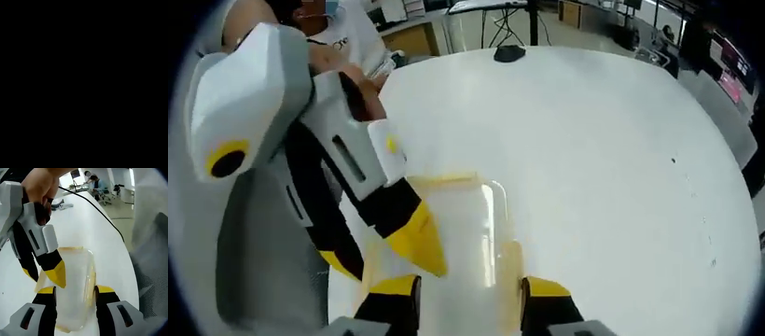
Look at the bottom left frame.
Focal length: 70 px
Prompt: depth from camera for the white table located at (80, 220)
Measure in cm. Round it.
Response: approx. 39 centimeters

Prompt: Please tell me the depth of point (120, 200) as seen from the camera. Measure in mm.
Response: approx. 2640 millimeters

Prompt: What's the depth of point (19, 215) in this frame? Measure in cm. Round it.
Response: approx. 5 centimeters

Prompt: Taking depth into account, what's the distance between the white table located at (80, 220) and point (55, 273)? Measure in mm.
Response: approx. 358 millimeters

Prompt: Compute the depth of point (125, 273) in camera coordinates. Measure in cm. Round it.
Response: approx. 18 centimeters

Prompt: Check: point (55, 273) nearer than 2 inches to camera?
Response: no

